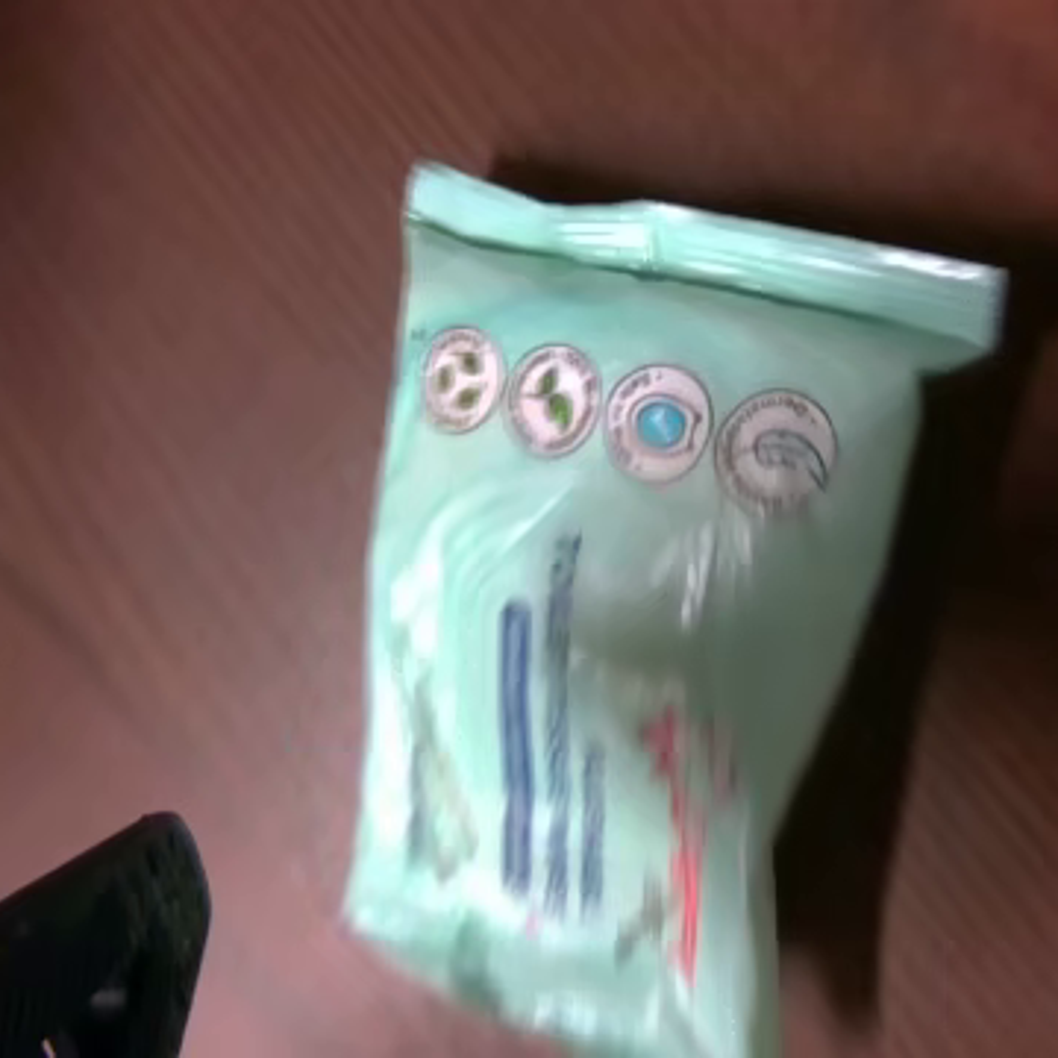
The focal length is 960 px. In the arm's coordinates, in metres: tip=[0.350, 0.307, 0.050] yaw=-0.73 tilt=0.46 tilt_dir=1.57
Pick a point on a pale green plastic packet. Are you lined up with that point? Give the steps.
Pale green plastic packet: at (662, 354)
Where the gripper would land: (712, 799)
Gap right in the picture ≈ -0.007 m
Gap up in the picture ≈ 0.053 m
Picture right, in the arm's axes = (cos(yaw), sin(yaw)) = (cos(-0.73), sin(-0.73)) = (0.745, -0.667)
Picture up, in the arm's axes = (-sin(yaw), cos(yaw)) = (0.667, 0.745)
Move = gap right × picture right + gap up × picture up = -0.007 × (0.745, -0.667) + 0.053 × (0.667, 0.745) = (0.030, 0.044) m
Goal = tip + move = (0.350, 0.307) + (0.030, 0.044) = (0.380, 0.351) m
Length of the move = √(0.030² + 0.044²) = 0.053 m
Lined up (within 0.02 m)? 0.053 ≥ 0.02, so no
